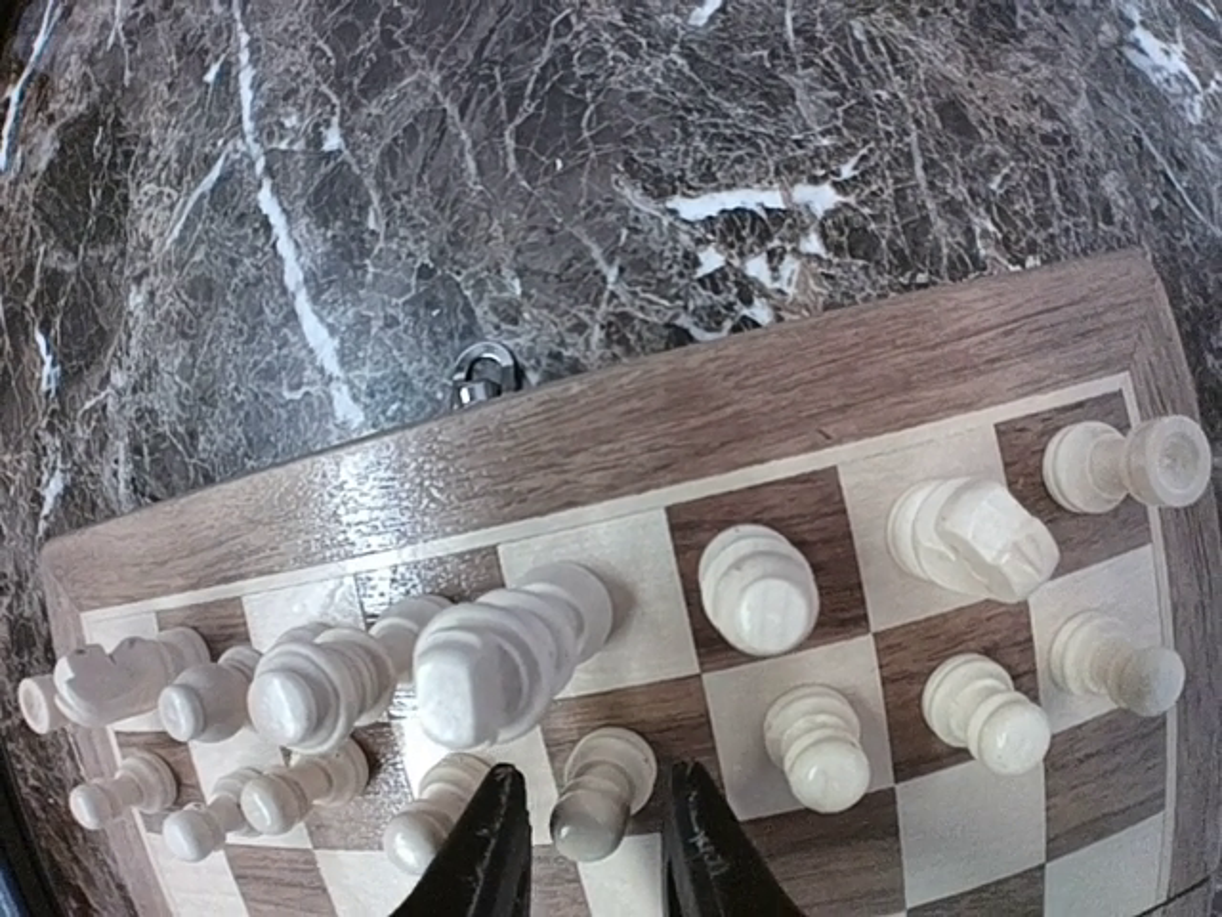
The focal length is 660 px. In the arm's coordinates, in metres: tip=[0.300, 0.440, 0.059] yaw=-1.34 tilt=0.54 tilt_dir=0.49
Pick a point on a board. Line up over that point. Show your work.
Board: pixel (791, 428)
Where the gripper would land: (595, 793)
Error right in the image ≈ 0.032 m
Error up in the image ≈ 0.057 m
Image right, in the arm's axes = (cos(yaw), sin(yaw)) = (cos(-1.34), sin(-1.34)) = (0.229, -0.973)
Image up, in the arm's axes = (-sin(yaw), cos(yaw)) = (0.973, 0.229)
Move = error right × image right + error up × image up = 0.032 × (0.229, -0.973) + 0.057 × (0.973, 0.229) = (0.063, -0.018) m
New position = tip + move = (0.300, 0.440) + (0.063, -0.018) = (0.363, 0.422) m
Distance to move = √(0.063² + (-0.018)²) = 0.066 m
Lined up before the move (within 0.02 m)? 0.066 ≥ 0.02, so no
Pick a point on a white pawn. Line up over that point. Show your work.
White pawn: pixel (812, 726)
Where the gripper would land: (595, 793)
Error right in the image ≈ 0.033 m
Error up in the image ≈ 0.011 m
Image right, in the arm's axes = (cos(yaw), sin(yaw)) = (cos(-1.34), sin(-1.34)) = (0.229, -0.973)
Image up, in the arm's axes = (-sin(yaw), cos(yaw)) = (0.973, 0.229)
Move = error right × image right + error up × image up = 0.033 × (0.229, -0.973) + 0.011 × (0.973, 0.229) = (0.018, -0.030) m
New position = tip + move = (0.300, 0.440) + (0.018, -0.030) = (0.318, 0.410) m
Distance to move = √(0.018² + (-0.030)²) = 0.035 m
Lined up before the move (within 0.02 m)? 0.035 ≥ 0.02, so no
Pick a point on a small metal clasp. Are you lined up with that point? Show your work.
Small metal clasp: pixel (485, 371)
Where the gripper would land: (595, 793)
Error right in the image ≈ -0.031 m
Error up in the image ≈ 0.075 m
Image right, in the arm's axes = (cos(yaw), sin(yaw)) = (cos(-1.34), sin(-1.34)) = (0.229, -0.973)
Image up, in the arm's axes = (-sin(yaw), cos(yaw)) = (0.973, 0.229)
Move = error right × image right + error up × image up = -0.031 × (0.229, -0.973) + 0.075 × (0.973, 0.229) = (0.066, 0.047) m
New position = tip + move = (0.300, 0.440) + (0.066, 0.047) = (0.366, 0.487) m
Distance to move = √(0.066² + 0.047²) = 0.081 m
Lined up (within 0.02 m)? 0.081 ≥ 0.02, so no
